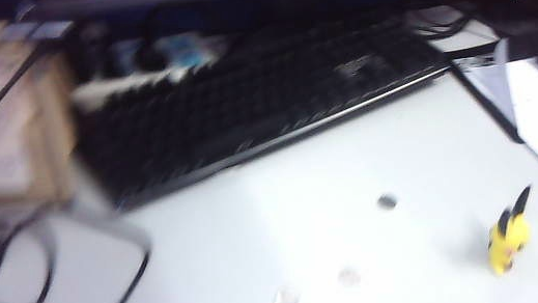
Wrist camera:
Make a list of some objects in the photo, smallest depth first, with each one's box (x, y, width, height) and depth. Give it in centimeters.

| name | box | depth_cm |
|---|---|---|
| yellow pikachu figurine | [488, 186, 43, 89] | 38.5 |
| black keyboard | [78, 19, 369, 189] | 45.0 |

